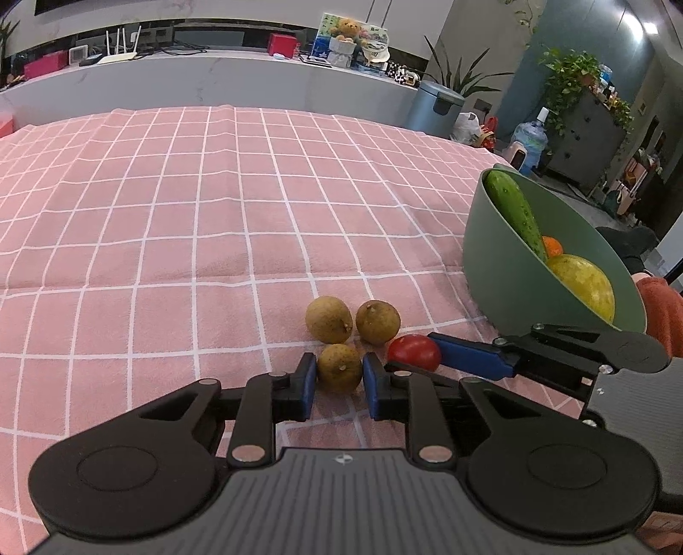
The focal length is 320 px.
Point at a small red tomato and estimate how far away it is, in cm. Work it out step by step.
Position in the image: (413, 349)
Endpoints: (390, 343), (441, 357)
Span in pixels = √((441 - 390)² + (357 - 343)²) = 53 px
Real span ≈ 3.0 cm
Depth = focal length · real span / span in pixels = 320 · 3.0 / 53 = 18.1 cm
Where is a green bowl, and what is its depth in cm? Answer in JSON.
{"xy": [513, 287], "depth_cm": 18.6}
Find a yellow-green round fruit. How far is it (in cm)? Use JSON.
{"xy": [577, 272], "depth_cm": 16.3}
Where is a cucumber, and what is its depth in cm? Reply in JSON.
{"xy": [506, 195], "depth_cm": 22.7}
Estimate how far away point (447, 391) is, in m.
0.095
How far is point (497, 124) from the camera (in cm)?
211.5
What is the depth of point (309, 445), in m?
0.141
